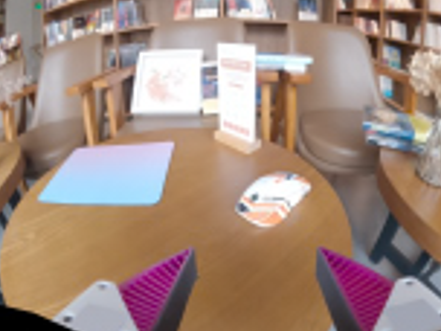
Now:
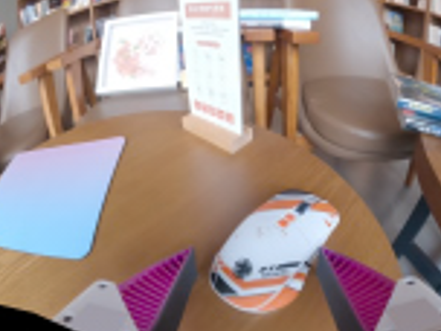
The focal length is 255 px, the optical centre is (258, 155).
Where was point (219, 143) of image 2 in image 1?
[239, 148]
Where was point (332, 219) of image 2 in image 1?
[304, 184]
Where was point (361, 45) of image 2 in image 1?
[351, 81]
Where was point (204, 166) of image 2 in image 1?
[230, 160]
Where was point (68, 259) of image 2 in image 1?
[142, 206]
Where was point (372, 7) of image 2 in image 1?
[363, 48]
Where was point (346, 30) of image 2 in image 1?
[339, 69]
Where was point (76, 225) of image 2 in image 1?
[147, 187]
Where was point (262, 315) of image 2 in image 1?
[263, 227]
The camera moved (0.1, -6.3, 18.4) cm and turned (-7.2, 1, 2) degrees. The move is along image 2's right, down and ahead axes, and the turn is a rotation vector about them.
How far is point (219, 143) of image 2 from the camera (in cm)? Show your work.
Match in image 1: (239, 148)
Lens distortion: small
With the camera's turn undone = (239, 148) rotated by (7.2, -1, -2) degrees = (233, 116)
Shift in y = 116 - 143 = -27 px
Pixels from centre = 116 - 155 = -39 px
Depth = (focal length · move down - pixels from centre · move ahead) / shift = (255 · (-6.3) - (-39) · 18.4) / (-27) = (-1606.5 - (-717.6)) / (-27) = -888.9 / (-27) = 32.9 cm
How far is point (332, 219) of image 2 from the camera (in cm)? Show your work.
Match in image 1: (304, 184)
Lens distortion: small
With the camera's turn undone = (304, 184) rotated by (7.2, -1, -2) degrees = (300, 150)
Shift in y = 150 - 219 = -69 px
Pixels from centre = 150 - 155 = -5 px
Depth = (focal length · move down - pixels from centre · move ahead) / shift = (255 · (-6.3) - (-5) · 18.4) / (-69) = (-1606.5 - (-92)) / (-69) = -1514.5 / (-69) = 21.9 cm
